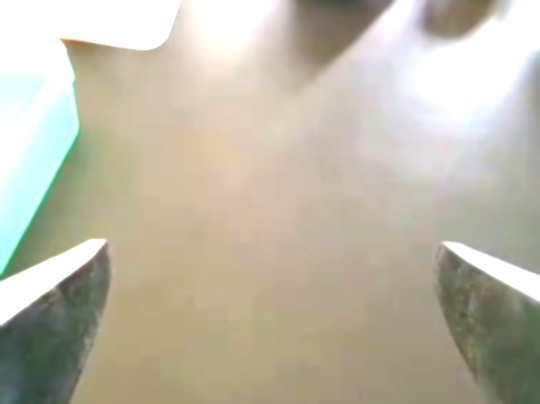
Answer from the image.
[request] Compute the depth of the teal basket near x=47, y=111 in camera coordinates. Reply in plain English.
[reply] The distance between the lens and the teal basket near x=47, y=111 is 266 mm.
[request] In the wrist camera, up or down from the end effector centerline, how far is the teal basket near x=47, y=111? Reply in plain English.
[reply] Viewed through the wrist-mounted camera, the teal basket near x=47, y=111 is displaced vertically from the gripper's boresight by 5 mm up.
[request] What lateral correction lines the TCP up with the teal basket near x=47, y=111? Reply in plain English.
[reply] Taken left-right from the claw, the teal basket near x=47, y=111 is located 119 mm to the left.
